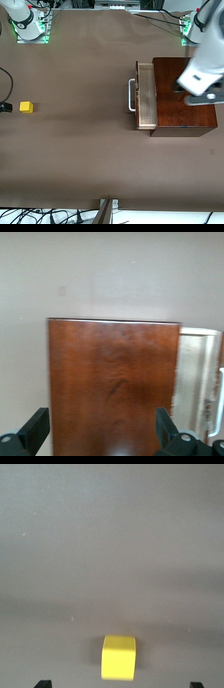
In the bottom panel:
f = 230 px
end effector lateral offset to the block @ x=118, y=658	18 mm to the left
the block @ x=118, y=658 distance along gripper axis	177 mm
